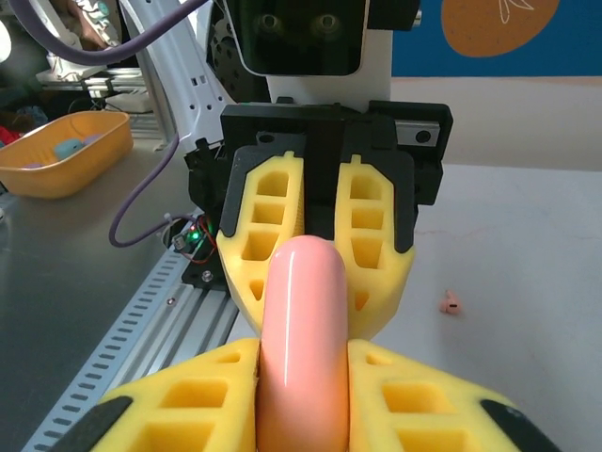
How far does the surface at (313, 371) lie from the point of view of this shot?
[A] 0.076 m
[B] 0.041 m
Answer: A
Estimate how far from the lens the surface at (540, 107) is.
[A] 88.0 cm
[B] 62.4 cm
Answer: B
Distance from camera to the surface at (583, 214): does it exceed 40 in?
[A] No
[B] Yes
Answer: A
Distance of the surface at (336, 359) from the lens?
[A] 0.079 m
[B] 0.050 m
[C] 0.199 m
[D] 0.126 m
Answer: A
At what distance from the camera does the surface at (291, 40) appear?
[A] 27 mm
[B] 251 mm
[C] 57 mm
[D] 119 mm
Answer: D
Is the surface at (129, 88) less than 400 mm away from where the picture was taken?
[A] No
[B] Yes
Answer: A
